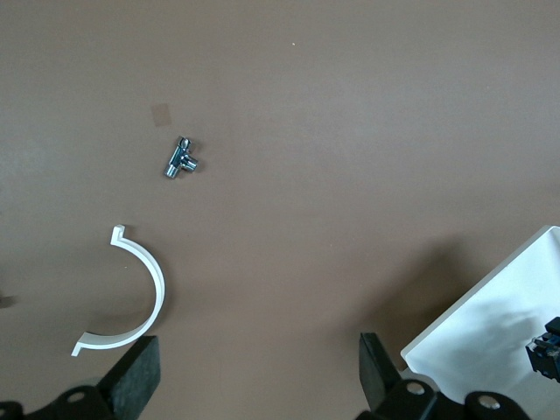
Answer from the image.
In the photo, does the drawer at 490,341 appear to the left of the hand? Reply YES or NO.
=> NO.
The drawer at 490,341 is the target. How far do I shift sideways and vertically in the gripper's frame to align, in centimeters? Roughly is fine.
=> Move 28cm to the right and 12cm down.
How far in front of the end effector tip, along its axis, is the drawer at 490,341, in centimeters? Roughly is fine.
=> The drawer at 490,341: 26cm.
